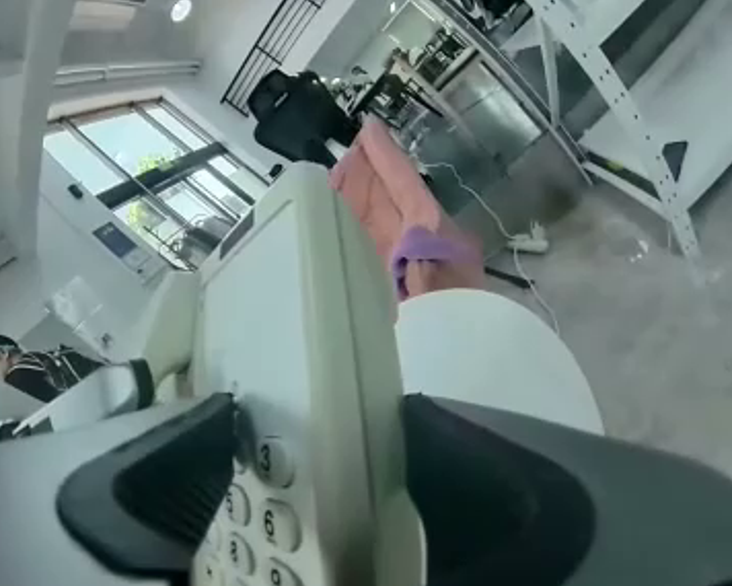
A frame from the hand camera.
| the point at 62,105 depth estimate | 291.1cm |
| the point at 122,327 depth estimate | 220.3cm |
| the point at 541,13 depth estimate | 43.5cm |
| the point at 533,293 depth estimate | 112.1cm |
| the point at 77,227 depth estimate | 245.4cm |
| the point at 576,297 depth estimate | 97.0cm |
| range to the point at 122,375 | 10.5cm |
